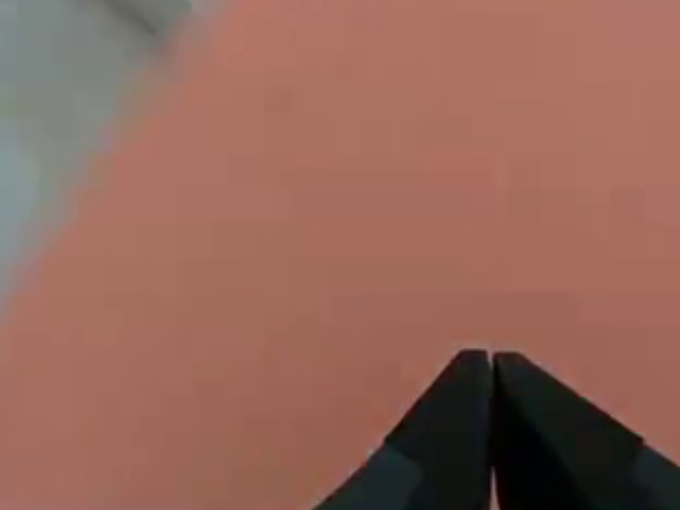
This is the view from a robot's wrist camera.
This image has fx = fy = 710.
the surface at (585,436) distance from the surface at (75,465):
9 centimeters
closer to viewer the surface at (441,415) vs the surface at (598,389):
the surface at (441,415)
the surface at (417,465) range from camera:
7 centimeters
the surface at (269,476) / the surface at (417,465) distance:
6 centimeters
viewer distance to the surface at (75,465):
12 centimeters
